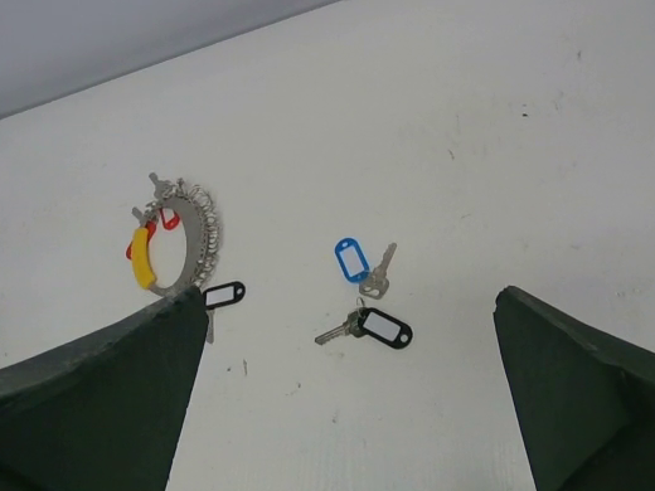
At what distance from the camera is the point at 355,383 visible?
381mm

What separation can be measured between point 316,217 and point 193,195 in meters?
0.17

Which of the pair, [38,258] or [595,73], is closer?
[595,73]

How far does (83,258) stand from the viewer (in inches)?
23.22

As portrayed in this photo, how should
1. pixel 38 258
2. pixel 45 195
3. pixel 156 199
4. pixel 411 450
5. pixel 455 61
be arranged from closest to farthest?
pixel 411 450, pixel 455 61, pixel 156 199, pixel 38 258, pixel 45 195

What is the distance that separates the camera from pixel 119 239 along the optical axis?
0.58m

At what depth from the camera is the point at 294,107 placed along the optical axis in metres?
0.56

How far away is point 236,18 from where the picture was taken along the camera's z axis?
0.68 meters

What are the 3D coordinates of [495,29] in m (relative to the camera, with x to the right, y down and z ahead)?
(0.174, -0.223, 0.491)

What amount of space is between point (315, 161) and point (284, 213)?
0.211ft

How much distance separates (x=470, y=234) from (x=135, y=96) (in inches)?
21.45

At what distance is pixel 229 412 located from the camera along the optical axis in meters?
0.42

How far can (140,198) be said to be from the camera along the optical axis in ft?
1.97

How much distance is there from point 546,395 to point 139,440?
0.09m

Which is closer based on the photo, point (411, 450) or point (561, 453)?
point (561, 453)

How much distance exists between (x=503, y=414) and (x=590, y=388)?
0.866ft

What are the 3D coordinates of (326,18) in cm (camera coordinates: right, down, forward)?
(0.0, -28.7, 61.5)

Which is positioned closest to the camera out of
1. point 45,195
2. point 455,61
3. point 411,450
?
point 411,450

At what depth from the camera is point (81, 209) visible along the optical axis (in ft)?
2.10

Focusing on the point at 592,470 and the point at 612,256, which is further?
the point at 612,256

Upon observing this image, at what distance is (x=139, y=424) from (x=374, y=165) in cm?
39.6

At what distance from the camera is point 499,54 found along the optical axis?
0.47 m

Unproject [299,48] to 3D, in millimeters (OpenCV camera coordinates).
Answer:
(-35, -245, 608)
